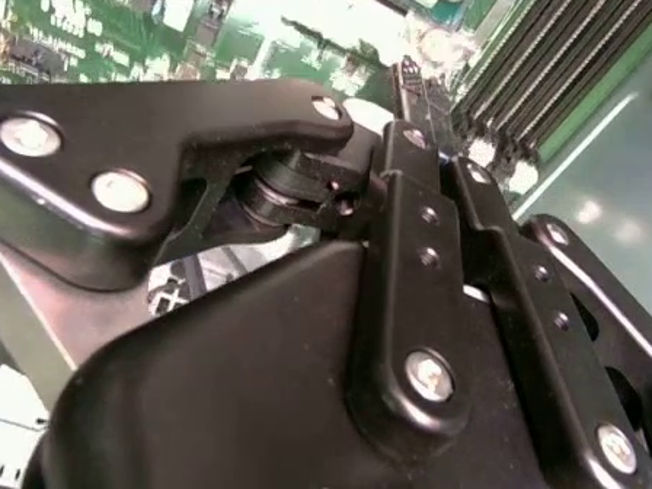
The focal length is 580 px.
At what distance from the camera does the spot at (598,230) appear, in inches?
Somewhere near 7.4 inches.
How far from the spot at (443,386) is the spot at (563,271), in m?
Looks like 0.058 meters.
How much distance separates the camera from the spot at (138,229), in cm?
I'd estimate 7.3 centimeters.
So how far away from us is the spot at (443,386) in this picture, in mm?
69 millimeters or so.
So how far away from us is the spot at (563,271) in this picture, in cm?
Approximately 11.5 centimeters.
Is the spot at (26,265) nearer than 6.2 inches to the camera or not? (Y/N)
Y.
